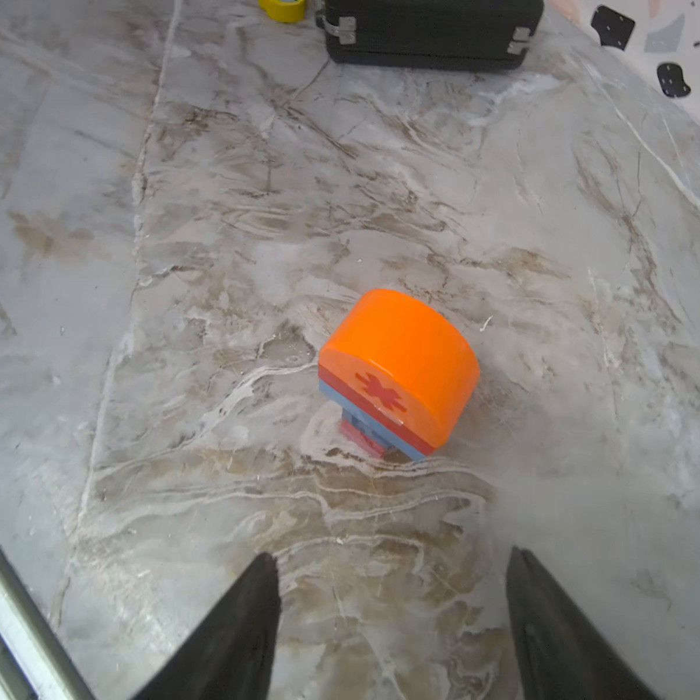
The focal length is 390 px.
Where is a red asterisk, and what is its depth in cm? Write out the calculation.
Location: (381, 392)
Endpoints: (356, 373), (405, 410)
Apparent size = √((405 - 356)² + (410 - 373)²) = 61 px
Physical size ≈ 2.4 cm
Distance = focal length × physical size / apparent size = 390 × 2.4 / 61 = 15.3 cm
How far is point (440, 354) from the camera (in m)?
0.148
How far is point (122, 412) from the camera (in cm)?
24.1
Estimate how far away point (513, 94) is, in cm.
42.1
